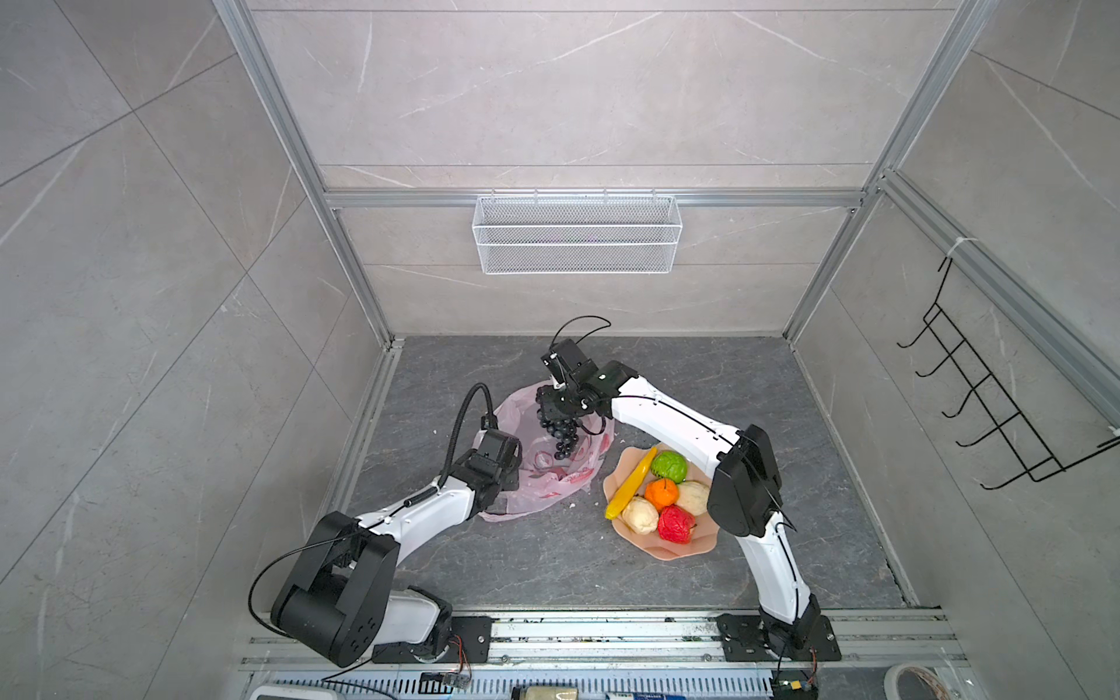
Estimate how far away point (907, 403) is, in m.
0.870
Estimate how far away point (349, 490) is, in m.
0.953
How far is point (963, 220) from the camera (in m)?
0.744
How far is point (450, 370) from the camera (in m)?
1.161
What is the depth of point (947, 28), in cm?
72.4
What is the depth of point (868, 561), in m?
0.838
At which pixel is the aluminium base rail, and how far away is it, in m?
(912, 654), 0.750 m
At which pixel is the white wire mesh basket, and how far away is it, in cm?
(536, 223), 93.8 cm
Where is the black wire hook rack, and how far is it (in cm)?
(1038, 460), 59.4 cm
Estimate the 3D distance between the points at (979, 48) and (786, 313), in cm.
62.8
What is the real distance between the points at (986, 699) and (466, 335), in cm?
129.8
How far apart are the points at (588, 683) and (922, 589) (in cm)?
67.0
